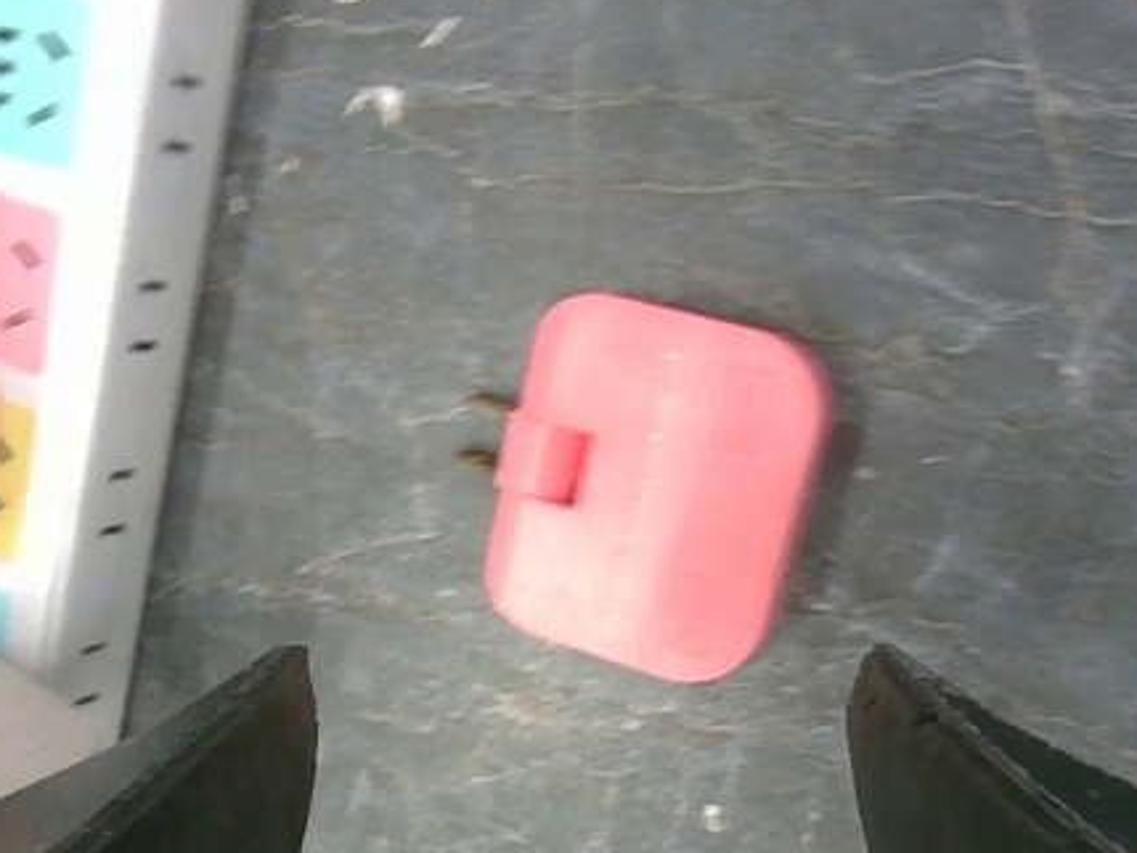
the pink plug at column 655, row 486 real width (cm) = 6
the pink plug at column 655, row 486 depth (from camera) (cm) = 21
